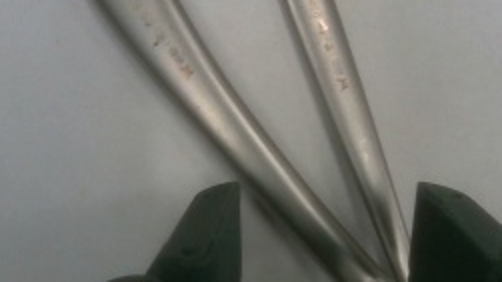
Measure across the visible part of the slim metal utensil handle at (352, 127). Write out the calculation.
Physical size ≈ 1.0 cm
Edges: (339, 132), (373, 120)
Apparent size = sqrt((373 - 339)^2 + (132 - 120)^2) = 36 px
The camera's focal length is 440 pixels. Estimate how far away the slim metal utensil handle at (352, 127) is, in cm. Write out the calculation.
Distance from the camera = focal length * physical size / apparent size = 440 * 1.0 / 36 = 12.2 cm
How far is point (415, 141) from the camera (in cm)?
12.5
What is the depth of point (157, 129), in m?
0.111
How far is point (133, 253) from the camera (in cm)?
11.0
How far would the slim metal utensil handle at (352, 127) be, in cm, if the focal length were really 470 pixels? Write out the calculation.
Distance from the camera = focal length * physical size / apparent size = 470 * 1.0 / 36 = 13.1 cm
